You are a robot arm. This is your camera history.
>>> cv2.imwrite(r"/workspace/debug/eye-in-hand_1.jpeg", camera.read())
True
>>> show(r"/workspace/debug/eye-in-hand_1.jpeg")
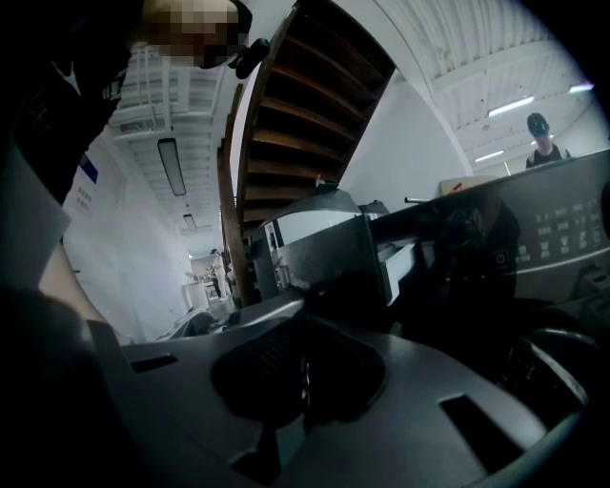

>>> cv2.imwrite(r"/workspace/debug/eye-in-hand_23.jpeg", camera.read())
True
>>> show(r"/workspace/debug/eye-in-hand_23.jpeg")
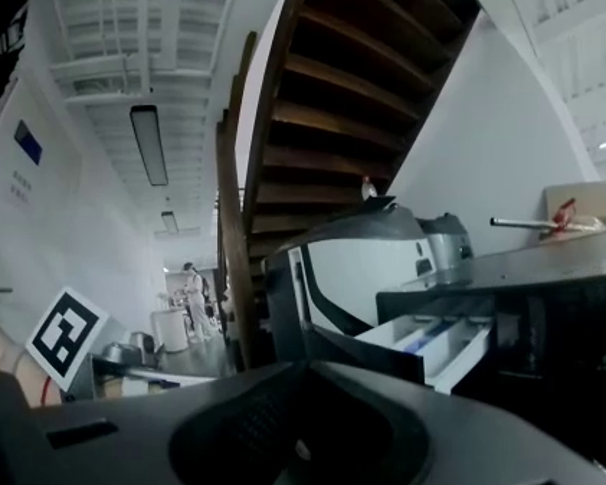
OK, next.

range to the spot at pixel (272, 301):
3 feet
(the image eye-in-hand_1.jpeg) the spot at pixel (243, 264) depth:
5 feet
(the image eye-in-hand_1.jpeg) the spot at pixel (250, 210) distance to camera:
5 feet
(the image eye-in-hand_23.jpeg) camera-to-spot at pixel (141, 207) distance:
11 feet
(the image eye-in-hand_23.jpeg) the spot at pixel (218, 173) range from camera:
5 feet
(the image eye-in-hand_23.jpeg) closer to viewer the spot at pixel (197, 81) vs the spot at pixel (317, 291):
the spot at pixel (317, 291)
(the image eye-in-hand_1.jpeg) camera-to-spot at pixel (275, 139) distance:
3 feet
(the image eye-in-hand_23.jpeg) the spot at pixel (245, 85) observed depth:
4 feet
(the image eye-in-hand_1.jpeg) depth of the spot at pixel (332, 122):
4 feet
